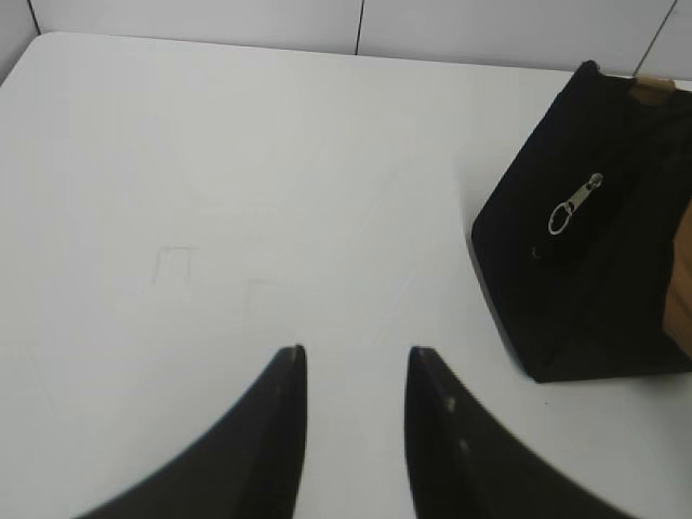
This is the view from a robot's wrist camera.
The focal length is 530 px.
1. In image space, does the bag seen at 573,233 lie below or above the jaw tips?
above
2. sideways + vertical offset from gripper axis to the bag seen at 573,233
right by 14.1cm / down by 4.1cm
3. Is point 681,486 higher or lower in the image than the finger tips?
lower
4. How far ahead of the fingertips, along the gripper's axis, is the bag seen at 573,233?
~22.5cm
